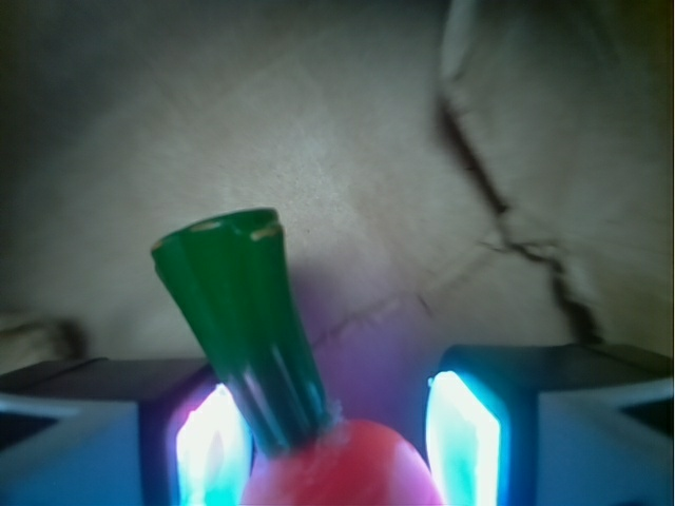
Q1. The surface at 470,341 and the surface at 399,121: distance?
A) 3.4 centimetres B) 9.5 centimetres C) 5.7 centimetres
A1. C) 5.7 centimetres

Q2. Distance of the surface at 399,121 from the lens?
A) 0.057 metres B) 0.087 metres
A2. B) 0.087 metres

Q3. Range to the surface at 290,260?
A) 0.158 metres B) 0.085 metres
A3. B) 0.085 metres

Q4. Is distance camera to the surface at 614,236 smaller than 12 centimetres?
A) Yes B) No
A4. A) Yes

